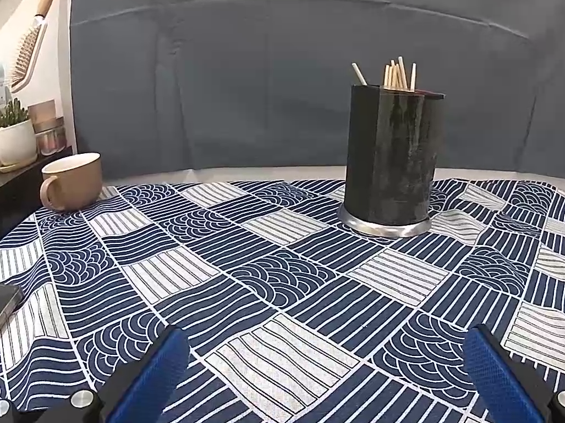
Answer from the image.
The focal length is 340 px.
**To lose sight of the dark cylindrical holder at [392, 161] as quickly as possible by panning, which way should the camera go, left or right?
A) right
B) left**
B)

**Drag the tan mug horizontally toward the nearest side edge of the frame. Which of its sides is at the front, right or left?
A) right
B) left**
B)

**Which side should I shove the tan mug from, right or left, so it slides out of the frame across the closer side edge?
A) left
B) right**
B)

